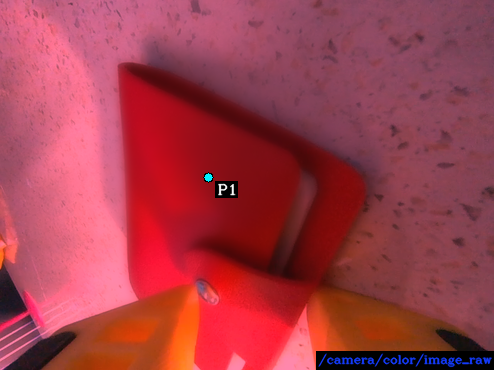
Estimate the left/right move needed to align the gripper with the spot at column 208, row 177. Left 13 millimetres
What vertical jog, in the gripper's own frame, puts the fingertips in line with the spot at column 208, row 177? Up 37 millimetres
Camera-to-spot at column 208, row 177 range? Around 85 millimetres
